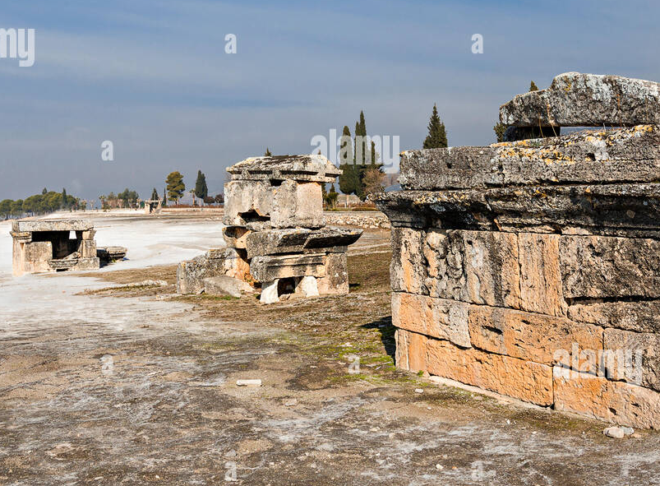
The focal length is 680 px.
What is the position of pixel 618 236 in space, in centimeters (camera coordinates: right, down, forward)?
(189, -4, 437)

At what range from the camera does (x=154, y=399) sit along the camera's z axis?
5.53 meters

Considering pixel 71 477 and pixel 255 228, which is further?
pixel 255 228

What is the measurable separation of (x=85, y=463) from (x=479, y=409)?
2637 millimetres

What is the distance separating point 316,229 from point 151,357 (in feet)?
17.6

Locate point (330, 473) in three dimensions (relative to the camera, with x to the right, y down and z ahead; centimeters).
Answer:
(0, 125, 381)

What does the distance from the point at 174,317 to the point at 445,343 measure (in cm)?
552

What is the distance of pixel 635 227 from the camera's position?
4252 millimetres

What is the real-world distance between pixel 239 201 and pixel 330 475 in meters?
9.02

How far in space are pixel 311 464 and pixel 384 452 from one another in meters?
0.45

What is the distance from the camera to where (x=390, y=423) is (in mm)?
4689

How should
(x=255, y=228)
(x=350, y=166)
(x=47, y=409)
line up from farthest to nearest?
(x=350, y=166) → (x=255, y=228) → (x=47, y=409)

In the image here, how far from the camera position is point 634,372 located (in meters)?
4.31

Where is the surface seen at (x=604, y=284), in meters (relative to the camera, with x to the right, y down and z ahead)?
(1.82, 0.27, 4.45)

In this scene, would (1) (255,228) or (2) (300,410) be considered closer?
(2) (300,410)

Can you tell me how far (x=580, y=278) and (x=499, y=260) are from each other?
717 mm

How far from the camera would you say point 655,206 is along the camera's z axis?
403 centimetres

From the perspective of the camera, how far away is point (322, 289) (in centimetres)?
1178

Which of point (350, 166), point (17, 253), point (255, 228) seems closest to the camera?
point (255, 228)

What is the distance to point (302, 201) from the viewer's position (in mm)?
12200

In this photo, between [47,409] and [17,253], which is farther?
[17,253]

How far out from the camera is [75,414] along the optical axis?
5209 mm

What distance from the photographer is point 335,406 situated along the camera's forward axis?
5.16 m
